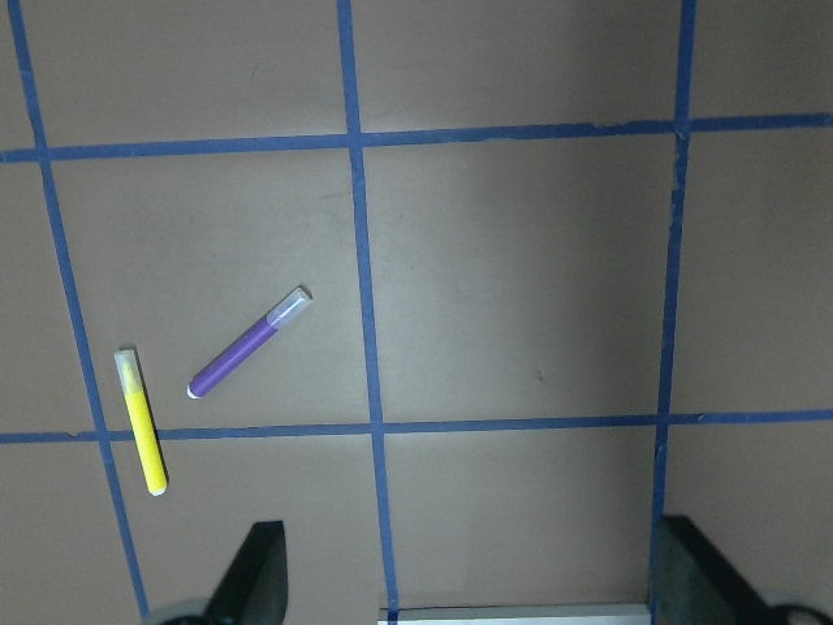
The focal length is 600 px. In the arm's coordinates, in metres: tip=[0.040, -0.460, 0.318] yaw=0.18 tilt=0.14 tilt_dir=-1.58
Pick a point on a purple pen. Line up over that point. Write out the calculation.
Purple pen: pixel (267, 326)
Going straight down, the gripper lands at: (449, 284)
Error right in the picture ≈ -0.148 m
Error up in the picture ≈ -0.031 m
Picture right, in the arm's axes = (cos(yaw), sin(yaw)) = (cos(0.18), sin(0.18)) = (0.984, 0.179)
Picture up, in the arm's axes = (-sin(yaw), cos(yaw)) = (-0.179, 0.984)
Move = error right · picture right + error up · picture up = -0.148 · (0.984, 0.179) + (-0.031) · (-0.179, 0.984) = (-0.140, -0.057) m
Target = tip + move = (0.040, -0.460) + (-0.140, -0.057) = (-0.100, -0.517) m
Length of the move = √((-0.140)² + (-0.057)²) = 0.151 m
Lined up to begin with (within 0.02 m)? 0.151 ≥ 0.02, so no
